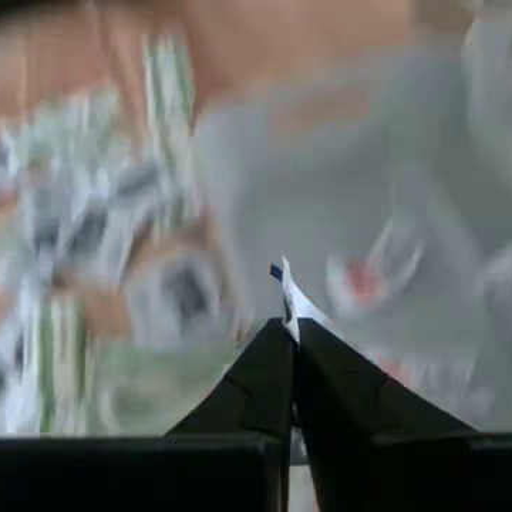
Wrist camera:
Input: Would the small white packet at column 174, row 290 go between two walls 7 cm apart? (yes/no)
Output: Yes
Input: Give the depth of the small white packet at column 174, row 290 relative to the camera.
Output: Approx. 10.5 in
